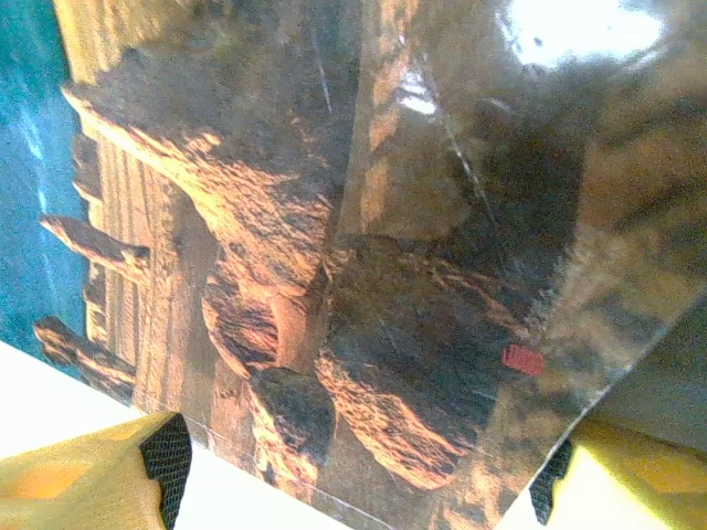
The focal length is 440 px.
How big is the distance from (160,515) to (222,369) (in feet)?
0.12

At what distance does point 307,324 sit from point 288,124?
0.04m

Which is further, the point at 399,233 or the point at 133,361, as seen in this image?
the point at 133,361

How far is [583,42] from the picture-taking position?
6.2 cm

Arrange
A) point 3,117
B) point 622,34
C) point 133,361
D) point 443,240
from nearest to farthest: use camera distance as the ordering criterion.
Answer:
1. point 622,34
2. point 443,240
3. point 3,117
4. point 133,361

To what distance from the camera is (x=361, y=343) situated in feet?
0.31

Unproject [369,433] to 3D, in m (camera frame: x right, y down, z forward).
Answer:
(0.004, 0.039, 0.104)

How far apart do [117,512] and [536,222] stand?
0.08 meters

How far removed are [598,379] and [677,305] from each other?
0.02 metres

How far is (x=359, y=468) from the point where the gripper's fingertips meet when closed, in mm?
23

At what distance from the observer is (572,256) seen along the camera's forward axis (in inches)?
2.90

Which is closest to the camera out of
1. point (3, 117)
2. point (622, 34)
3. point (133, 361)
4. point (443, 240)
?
point (622, 34)

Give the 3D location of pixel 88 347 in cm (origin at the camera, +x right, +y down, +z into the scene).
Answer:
(-7.9, 2.3, 12.9)

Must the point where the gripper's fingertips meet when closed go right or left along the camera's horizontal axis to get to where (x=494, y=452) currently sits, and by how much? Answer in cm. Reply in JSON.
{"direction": "right", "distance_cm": 3.0}

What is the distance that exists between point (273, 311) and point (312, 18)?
60 mm

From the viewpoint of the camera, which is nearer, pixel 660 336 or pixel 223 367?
pixel 660 336

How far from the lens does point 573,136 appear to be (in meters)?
0.07

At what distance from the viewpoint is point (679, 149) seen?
0.206 feet

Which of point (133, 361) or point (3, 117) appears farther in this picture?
point (133, 361)

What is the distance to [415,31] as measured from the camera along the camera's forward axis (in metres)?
0.07

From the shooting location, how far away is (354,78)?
74mm

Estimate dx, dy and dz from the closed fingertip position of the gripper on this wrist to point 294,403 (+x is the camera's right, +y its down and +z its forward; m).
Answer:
(-0.016, -0.002, 0.016)

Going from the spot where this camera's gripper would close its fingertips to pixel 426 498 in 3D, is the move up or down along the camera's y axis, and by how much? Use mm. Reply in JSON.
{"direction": "down", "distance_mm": 21}

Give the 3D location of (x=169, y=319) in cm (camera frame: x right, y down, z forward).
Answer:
(-4.8, 1.3, 11.3)

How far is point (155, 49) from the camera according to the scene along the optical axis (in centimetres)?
8.4

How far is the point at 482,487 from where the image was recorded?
99 millimetres

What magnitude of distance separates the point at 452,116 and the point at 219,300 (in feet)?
0.22
